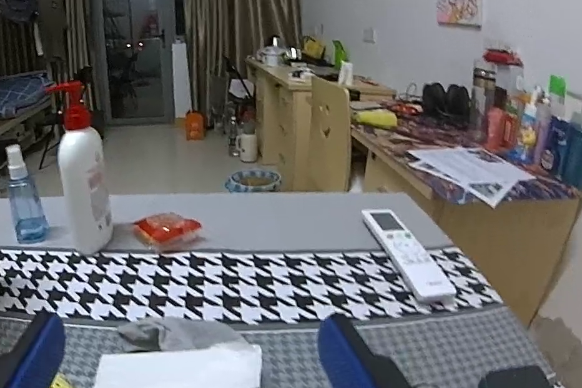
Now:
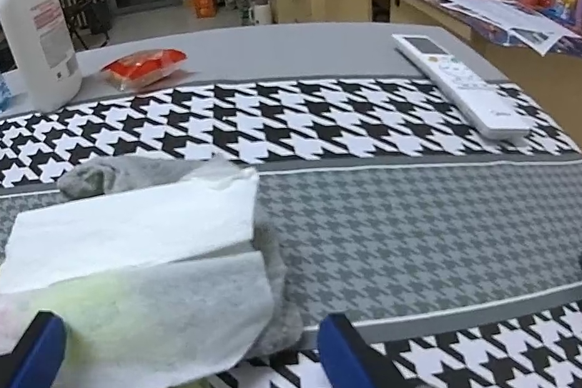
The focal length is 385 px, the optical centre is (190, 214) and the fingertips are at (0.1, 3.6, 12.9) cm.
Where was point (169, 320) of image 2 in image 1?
out of view
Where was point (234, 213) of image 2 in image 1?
[250, 375]
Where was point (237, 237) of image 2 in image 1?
[252, 386]
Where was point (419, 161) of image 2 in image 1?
[366, 323]
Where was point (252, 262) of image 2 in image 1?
out of view
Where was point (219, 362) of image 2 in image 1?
out of view
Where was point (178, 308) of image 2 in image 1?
out of view
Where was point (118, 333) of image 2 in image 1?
out of view
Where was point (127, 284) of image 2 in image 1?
out of view
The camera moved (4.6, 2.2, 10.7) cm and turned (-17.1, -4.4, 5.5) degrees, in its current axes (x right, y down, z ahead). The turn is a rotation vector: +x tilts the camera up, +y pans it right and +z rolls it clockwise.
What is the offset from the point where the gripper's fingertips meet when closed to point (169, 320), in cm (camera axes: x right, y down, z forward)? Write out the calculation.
Match in image 1: out of view, so can't triangulate
Depth by eye ≈ 12.0 cm
Right of the camera = (x - centre x) × depth / focal length = (169 - 190) × 12.0 / 385 = -0.7 cm
Down from the camera = (y - centre y) × depth / focal length = (320 - 214) × 12.0 / 385 = 3.3 cm
From the fingertips = (right, down, depth) - fingertips = (-0.7, 3.3, 12.0) - (0.1, 3.6, 12.9) = (-0.8, -0.3, -0.9) cm
Between the fingers? yes
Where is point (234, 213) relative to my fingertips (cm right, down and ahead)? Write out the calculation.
Match in image 1: (250, 375)
Lens distortion: too large to triangulate
Depth by eye ≈ 13.1 cm
Right of the camera = (x - centre x) × depth / focal length = (234 - 190) × 13.1 / 385 = 1.5 cm
Down from the camera = (y - centre y) × depth / focal length = (213 - 214) × 13.1 / 385 = 0.0 cm
From the fingertips = (right, down, depth) - fingertips = (1.5, 0.0, 13.1) - (0.1, 3.6, 12.9) = (1.4, -3.6, 0.2) cm
Between the fingers? no
